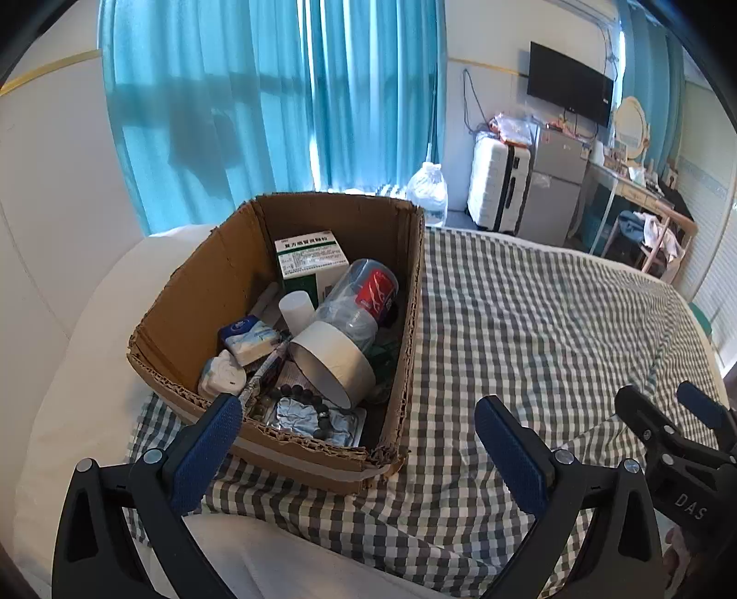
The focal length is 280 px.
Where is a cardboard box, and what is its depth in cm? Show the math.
Pixel: (313, 263)
Opposite edges: (281, 277), (348, 263)
Size in the image = sqrt((348 - 281)^2 + (277 - 263)^2) = 68 px
Actual size: about 7.6 cm
Distance from the camera = focal length * actual size / size in the image = 280 * 7.6 / 68 = 31.3 cm
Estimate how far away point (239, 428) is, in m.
0.095
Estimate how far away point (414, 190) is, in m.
1.466
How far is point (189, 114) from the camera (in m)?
0.617
